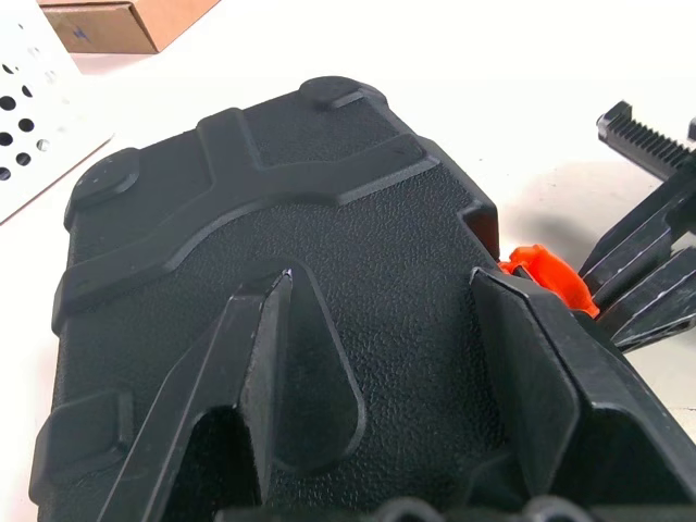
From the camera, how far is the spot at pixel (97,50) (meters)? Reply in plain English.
It's roughly 0.369m from the lens.
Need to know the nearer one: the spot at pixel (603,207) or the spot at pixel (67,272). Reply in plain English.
It's the spot at pixel (67,272).
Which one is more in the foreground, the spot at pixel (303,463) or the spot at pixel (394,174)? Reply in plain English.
The spot at pixel (303,463) is closest.
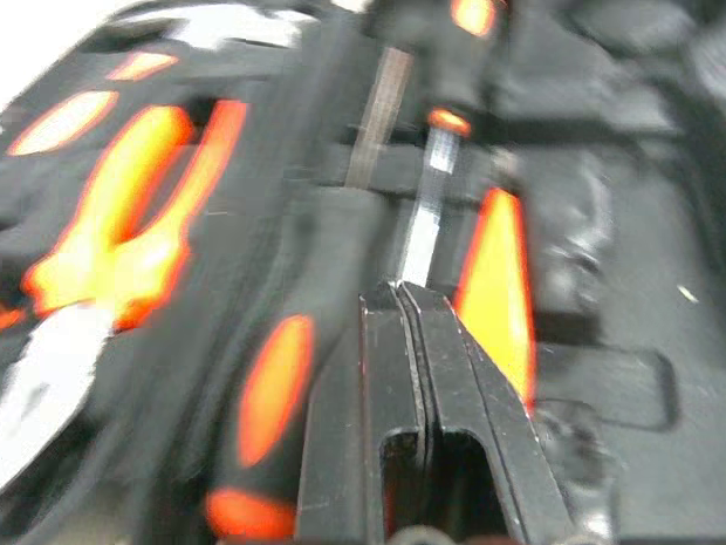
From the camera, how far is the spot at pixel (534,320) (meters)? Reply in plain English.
It's roughly 0.102m from the lens.
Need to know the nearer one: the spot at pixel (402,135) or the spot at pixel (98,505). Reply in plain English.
It's the spot at pixel (98,505).
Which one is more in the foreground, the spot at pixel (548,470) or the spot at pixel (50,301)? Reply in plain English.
The spot at pixel (548,470) is closest.
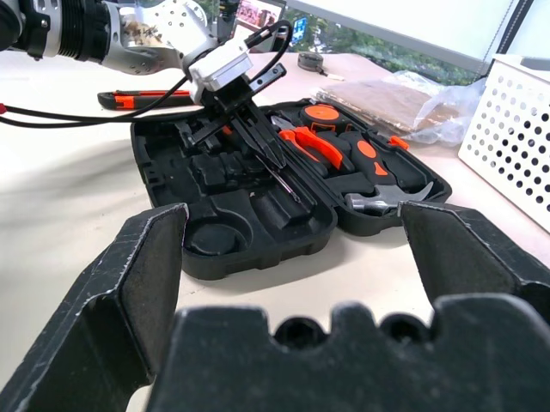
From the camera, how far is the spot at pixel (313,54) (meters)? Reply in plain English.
It's roughly 0.739m from the lens.
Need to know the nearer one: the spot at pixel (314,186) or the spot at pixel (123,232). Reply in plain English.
It's the spot at pixel (123,232).
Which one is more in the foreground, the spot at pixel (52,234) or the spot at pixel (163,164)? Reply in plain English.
The spot at pixel (52,234) is closest.
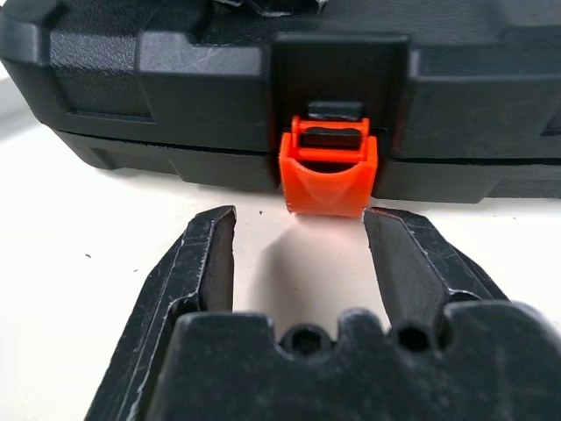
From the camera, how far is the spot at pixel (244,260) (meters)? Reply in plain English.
It's roughly 0.120m from the lens.
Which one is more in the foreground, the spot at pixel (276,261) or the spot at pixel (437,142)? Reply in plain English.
The spot at pixel (437,142) is closest.
